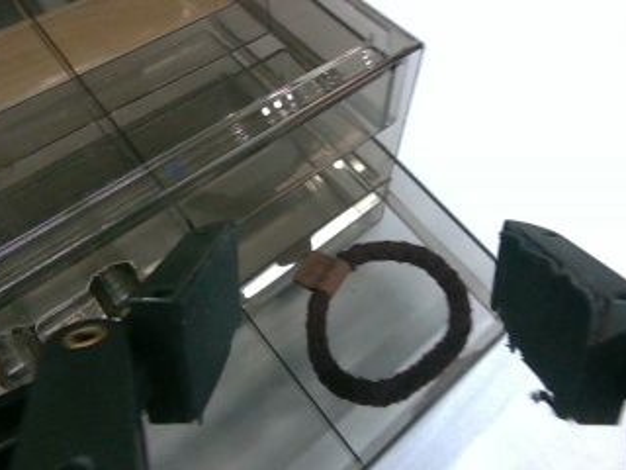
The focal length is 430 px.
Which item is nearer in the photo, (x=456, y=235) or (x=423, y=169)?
(x=456, y=235)

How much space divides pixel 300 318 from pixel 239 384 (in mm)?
38

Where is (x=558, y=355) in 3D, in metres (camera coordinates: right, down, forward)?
(0.046, 0.022, 0.077)

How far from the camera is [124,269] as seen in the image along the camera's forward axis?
0.349 ft

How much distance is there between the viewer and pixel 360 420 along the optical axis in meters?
0.172

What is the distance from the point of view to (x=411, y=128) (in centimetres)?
24.2

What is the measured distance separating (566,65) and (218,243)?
27.5 centimetres

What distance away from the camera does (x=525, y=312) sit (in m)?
0.088

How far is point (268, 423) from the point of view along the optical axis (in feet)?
0.565

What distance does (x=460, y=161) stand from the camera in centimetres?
23.0

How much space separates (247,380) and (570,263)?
5.46 inches

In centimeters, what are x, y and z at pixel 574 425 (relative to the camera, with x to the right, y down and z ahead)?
(10.7, 7.9, 16.9)

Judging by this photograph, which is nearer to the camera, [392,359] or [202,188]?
[202,188]

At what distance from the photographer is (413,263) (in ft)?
0.530

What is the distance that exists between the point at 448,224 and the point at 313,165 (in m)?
0.051

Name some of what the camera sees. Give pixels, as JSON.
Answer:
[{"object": "brown hair tie", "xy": [374, 392]}]

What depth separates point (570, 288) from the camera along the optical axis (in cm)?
7.3

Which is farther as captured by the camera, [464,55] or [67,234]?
[464,55]
